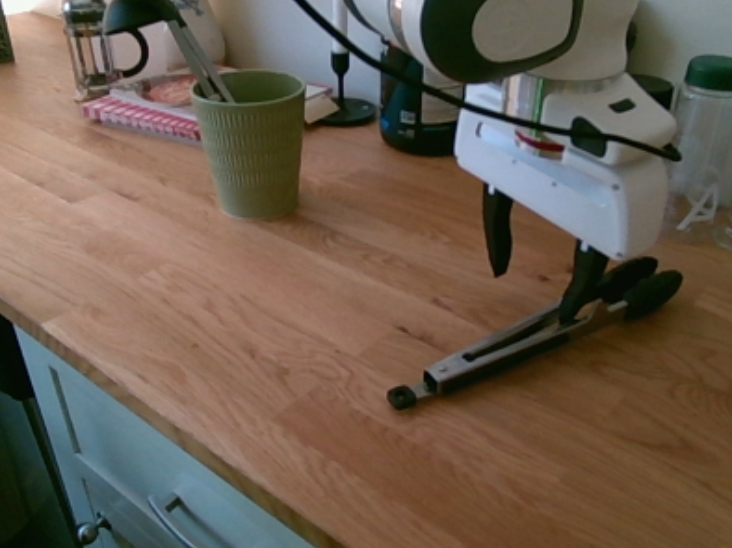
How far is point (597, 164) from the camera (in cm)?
50.8
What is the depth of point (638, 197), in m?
0.504
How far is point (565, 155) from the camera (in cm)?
52.9
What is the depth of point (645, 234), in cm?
52.4
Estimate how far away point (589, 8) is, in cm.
47.3
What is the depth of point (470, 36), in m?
0.437
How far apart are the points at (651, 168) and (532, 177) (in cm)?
10.1
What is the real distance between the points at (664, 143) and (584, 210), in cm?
7.4
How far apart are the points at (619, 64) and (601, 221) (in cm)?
11.2
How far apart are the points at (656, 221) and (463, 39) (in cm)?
20.3
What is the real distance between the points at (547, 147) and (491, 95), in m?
0.086
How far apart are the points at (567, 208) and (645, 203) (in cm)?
6.5
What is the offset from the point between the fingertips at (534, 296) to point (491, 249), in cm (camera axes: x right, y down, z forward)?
-3.7, -4.2, 1.2
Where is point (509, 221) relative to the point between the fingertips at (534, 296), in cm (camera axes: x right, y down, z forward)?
-2.3, -6.7, -0.5
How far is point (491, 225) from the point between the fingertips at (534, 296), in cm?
7.5
